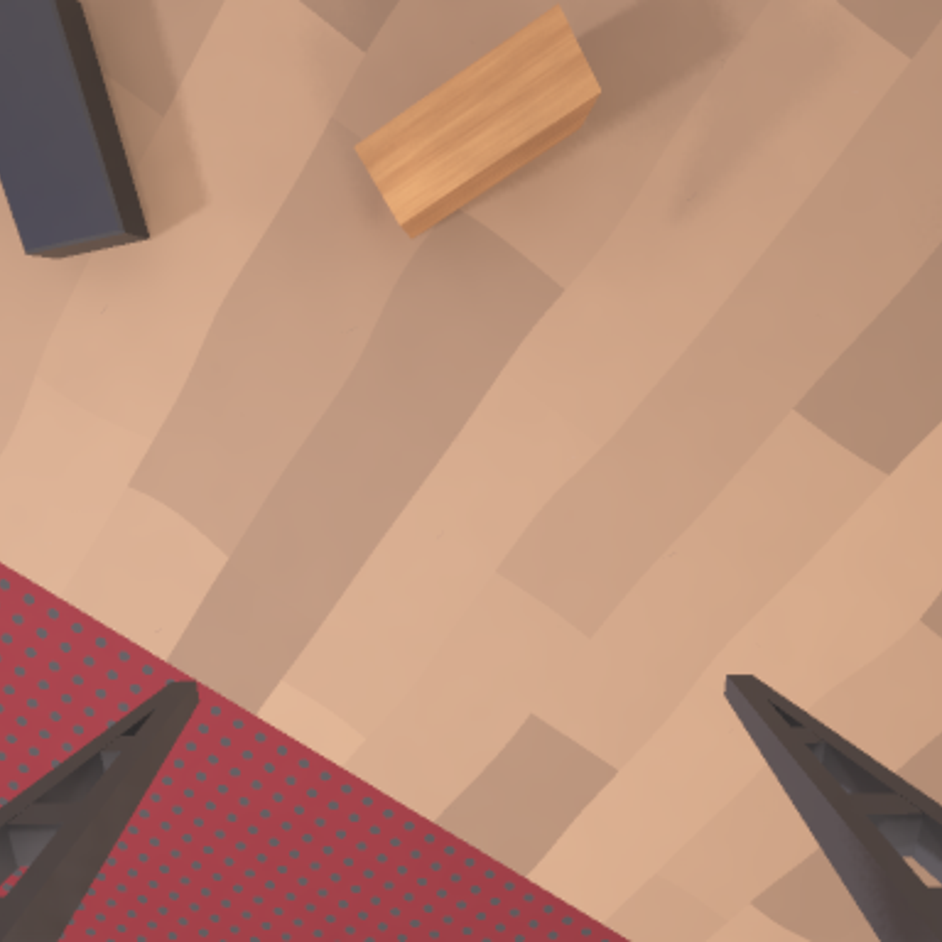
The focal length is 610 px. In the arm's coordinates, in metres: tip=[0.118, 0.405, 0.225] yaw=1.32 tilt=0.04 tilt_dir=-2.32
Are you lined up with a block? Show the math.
Block: pixel (482, 123)
Going straight down, the gripper lands at: (469, 466)
Error right in the picture: about 0.006 m
Error up in the picture: about 0.122 m
Picture right, in the arm's axes = (cos(yaw), sin(yaw)) = (cos(1.32), sin(1.32)) = (0.248, 0.969)
Picture up, in the arm's axes = (-sin(yaw), cos(yaw)) = (-0.969, 0.248)
Move = error right * picture right + error up * picture up = 0.006 * (0.248, 0.969) + 0.122 * (-0.969, 0.248) = (-0.117, 0.036) m
New position = tip + move = (0.118, 0.405) + (-0.117, 0.036) = (0.001, 0.441) m
Length of the move = sqrt((-0.117)^2 + 0.036^2) = 0.122 m
Lined up (within 0.02 m)? 0.122 >= 0.02, so no
